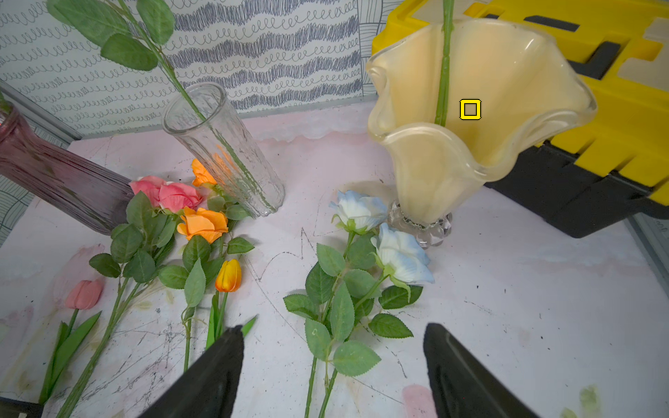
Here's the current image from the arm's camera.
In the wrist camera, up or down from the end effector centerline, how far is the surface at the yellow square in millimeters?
63 mm up

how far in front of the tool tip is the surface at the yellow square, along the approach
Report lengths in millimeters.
181 mm

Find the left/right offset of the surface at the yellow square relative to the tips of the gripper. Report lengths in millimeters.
134 mm right

